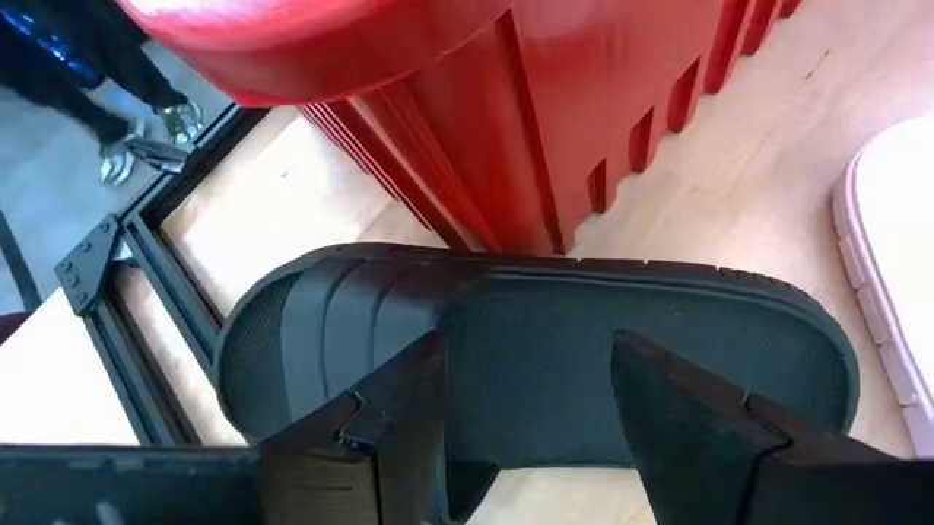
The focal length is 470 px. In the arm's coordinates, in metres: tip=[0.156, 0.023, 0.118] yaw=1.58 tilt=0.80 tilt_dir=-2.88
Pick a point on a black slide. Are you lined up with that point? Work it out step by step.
Black slide: at (527, 315)
Going straight down, the gripper lands at: (549, 398)
Offset right in the image ~ -0.005 m
Offset up in the image ~ 0.027 m
Image right, in the arm's axes = (cos(yaw), sin(yaw)) = (cos(1.58), sin(1.58)) = (-0.009, 1.000)
Image up, in the arm's axes = (-sin(yaw), cos(yaw)) = (-1.000, -0.009)
Move = offset right * image right + offset up * image up = -0.005 * (-0.009, 1.000) + 0.027 * (-1.000, -0.009) = (-0.027, -0.005) m
Target = tip + move = (0.156, 0.023) + (-0.027, -0.005) = (0.129, 0.018) m
Length of the move = sqrt((-0.027)**2 + (-0.005)**2) = 0.027 m
Lined up (within 0.02 m)? 0.027 >= 0.02, so no
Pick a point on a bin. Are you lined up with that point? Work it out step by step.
Bin: at (498, 101)
Going straight down, the gripper lands at: (549, 398)
Offset right in the image ~ 0.000 m
Offset up in the image ~ 0.064 m
Image right, in the arm's axes = (cos(yaw), sin(yaw)) = (cos(1.58), sin(1.58)) = (-0.009, 1.000)
Image up, in the arm's axes = (-sin(yaw), cos(yaw)) = (-1.000, -0.009)
Move = offset right * image right + offset up * image up = 0.000 * (-0.009, 1.000) + 0.064 * (-1.000, -0.009) = (-0.064, -0.001) m
Target = tip + move = (0.156, 0.023) + (-0.064, -0.001) = (0.092, 0.022) m
Length of the move = sqrt((-0.064)**2 + (-0.001)**2) = 0.064 m
Lined up (within 0.02 m)? 0.064 >= 0.02, so no
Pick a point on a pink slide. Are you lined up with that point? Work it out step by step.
Pink slide: at (883, 204)
Going straight down, the gripper lands at: (549, 398)
Offset right in the image ~ 0.139 m
Offset up in the image ~ 0.074 m
Image right, in the arm's axes = (cos(yaw), sin(yaw)) = (cos(1.58), sin(1.58)) = (-0.009, 1.000)
Image up, in the arm's axes = (-sin(yaw), cos(yaw)) = (-1.000, -0.009)
Move = offset right * image right + offset up * image up = 0.139 * (-0.009, 1.000) + 0.074 * (-1.000, -0.009) = (-0.075, 0.138) m
Target = tip + move = (0.156, 0.023) + (-0.075, 0.138) = (0.081, 0.161) m
Length of the move = sqrt((-0.075)**2 + 0.138**2) = 0.157 m
Lined up (within 0.02 m)? 0.157 >= 0.02, so no
